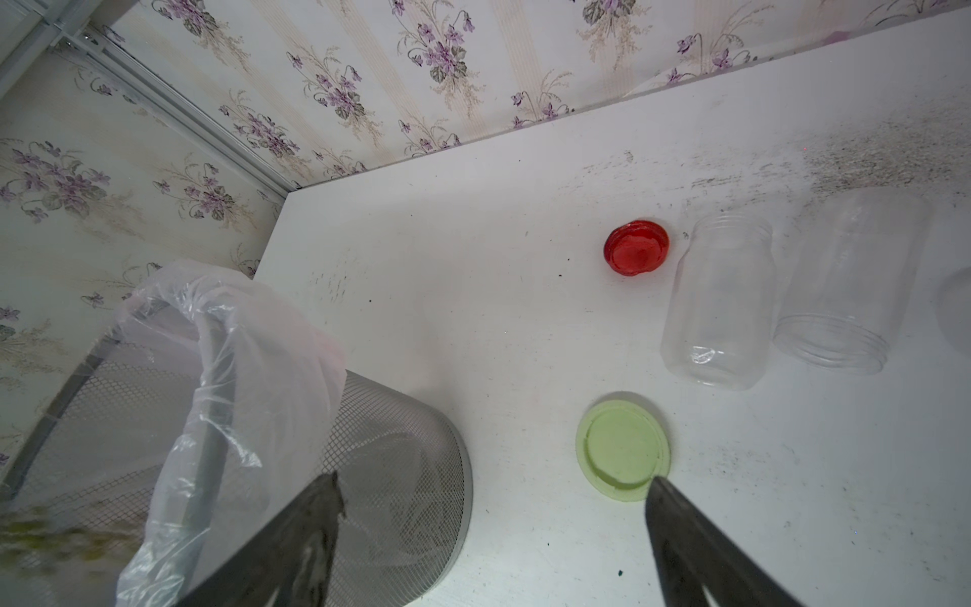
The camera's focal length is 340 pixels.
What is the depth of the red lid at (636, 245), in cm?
37.3
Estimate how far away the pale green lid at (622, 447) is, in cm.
29.1
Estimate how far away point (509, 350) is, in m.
0.402
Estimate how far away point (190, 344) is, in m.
0.243
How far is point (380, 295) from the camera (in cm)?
53.6
